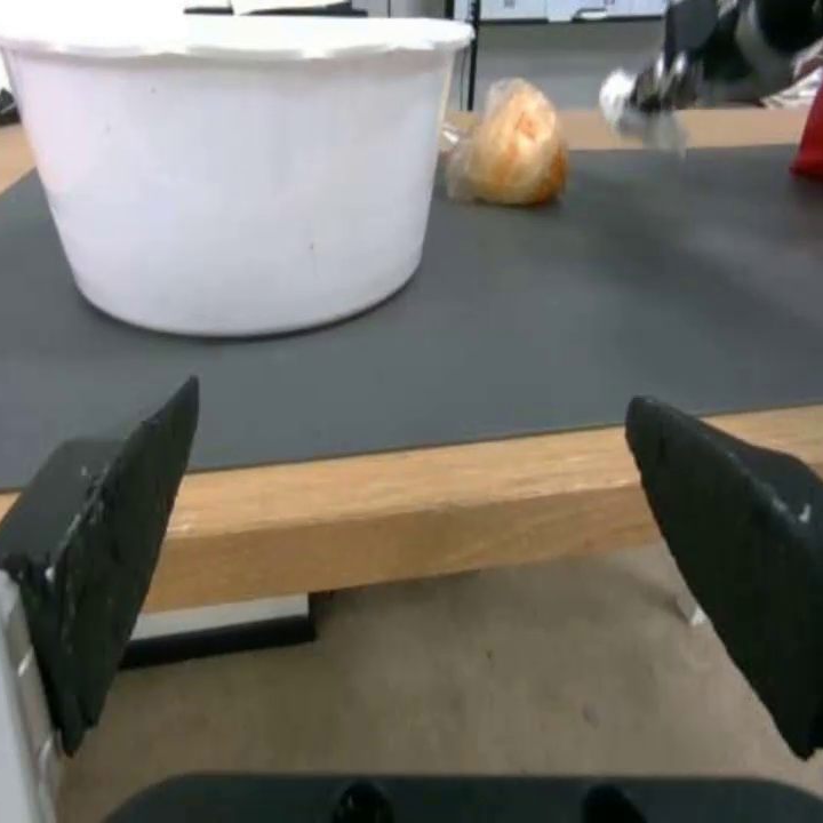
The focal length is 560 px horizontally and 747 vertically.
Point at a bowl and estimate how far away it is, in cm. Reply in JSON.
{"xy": [231, 172], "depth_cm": 21.6}
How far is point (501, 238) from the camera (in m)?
0.36
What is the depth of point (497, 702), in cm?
107.0
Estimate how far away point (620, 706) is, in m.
1.06
